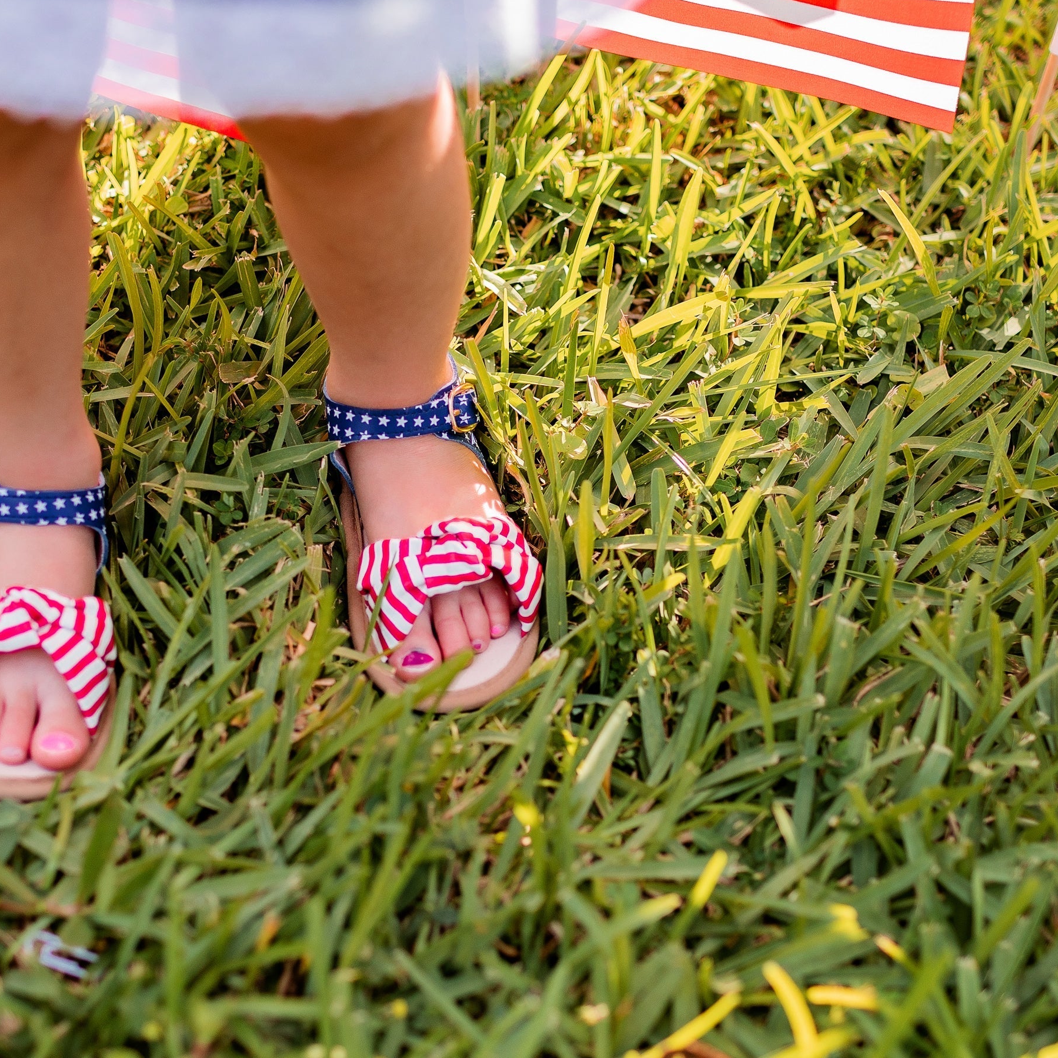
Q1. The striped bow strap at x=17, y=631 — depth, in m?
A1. 0.630

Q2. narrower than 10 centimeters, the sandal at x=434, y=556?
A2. yes

